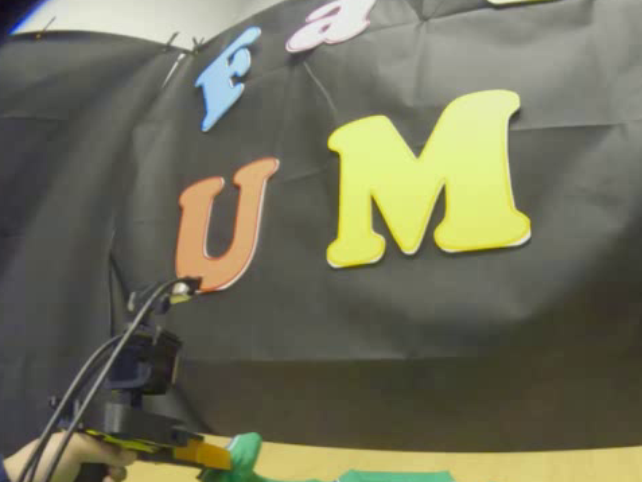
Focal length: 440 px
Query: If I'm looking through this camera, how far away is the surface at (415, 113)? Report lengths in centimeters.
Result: In this image, the depth of the surface at (415, 113) is roughly 76.5 cm.
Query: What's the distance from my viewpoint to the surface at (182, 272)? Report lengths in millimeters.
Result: Relative to the camera, the surface at (182, 272) sits at a depth of 993 mm.
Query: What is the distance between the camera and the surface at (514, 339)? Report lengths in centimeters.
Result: The distance from the camera to the surface at (514, 339) is 54.6 cm.
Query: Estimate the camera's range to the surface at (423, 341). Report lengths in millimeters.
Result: The surface at (423, 341) appears at a camera distance of 627 mm.
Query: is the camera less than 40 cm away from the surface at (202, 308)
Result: no
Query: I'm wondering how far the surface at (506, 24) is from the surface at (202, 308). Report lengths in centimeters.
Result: The distance of the surface at (202, 308) from the surface at (506, 24) is about 89.2 cm.
